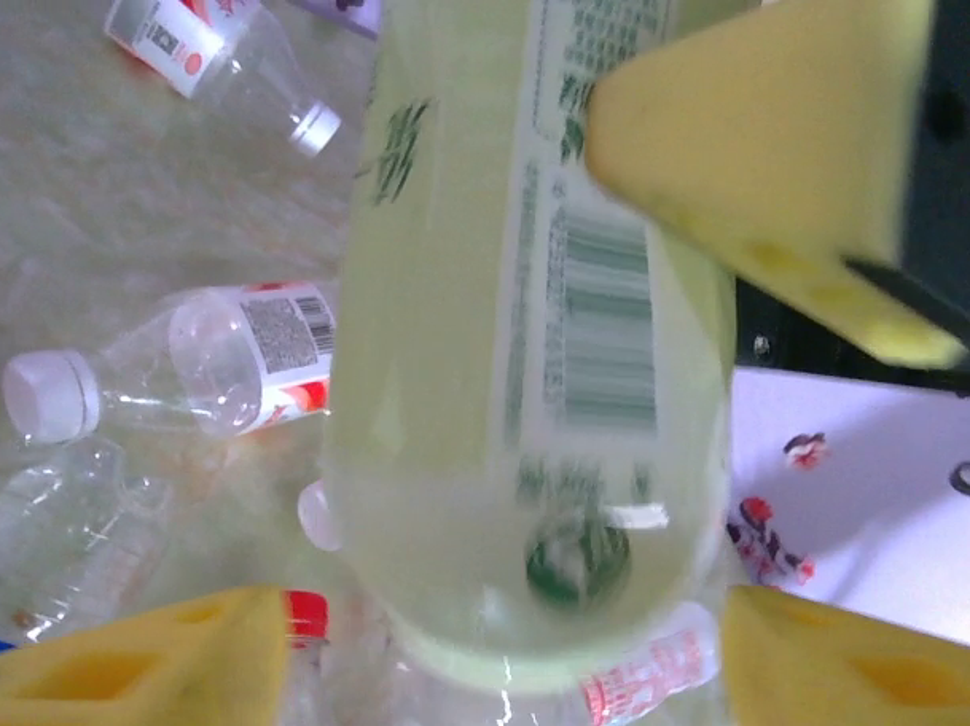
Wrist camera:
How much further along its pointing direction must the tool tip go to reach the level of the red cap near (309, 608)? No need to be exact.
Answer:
Around 0.10 m.
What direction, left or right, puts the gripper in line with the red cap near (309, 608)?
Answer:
Left.
